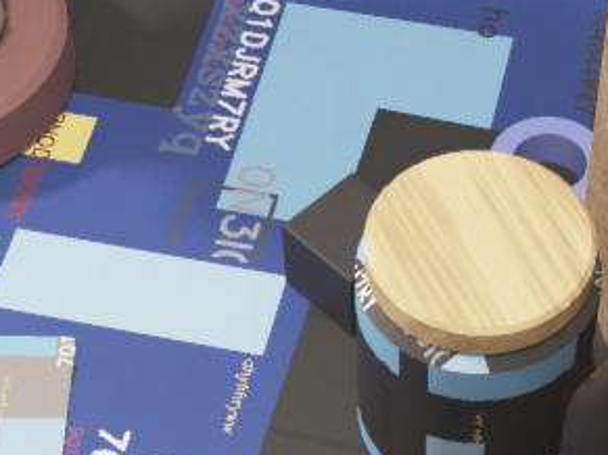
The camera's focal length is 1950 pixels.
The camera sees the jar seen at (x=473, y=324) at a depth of 65 cm.
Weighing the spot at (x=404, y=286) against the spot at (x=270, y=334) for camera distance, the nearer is the spot at (x=404, y=286).
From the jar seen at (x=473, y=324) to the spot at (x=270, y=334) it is 16 cm.
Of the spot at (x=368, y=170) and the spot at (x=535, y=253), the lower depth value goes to the spot at (x=535, y=253).
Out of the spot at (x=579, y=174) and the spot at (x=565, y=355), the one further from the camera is the spot at (x=579, y=174).
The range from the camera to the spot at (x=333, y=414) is 77 cm.
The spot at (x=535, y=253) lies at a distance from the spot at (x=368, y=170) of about 19 cm.
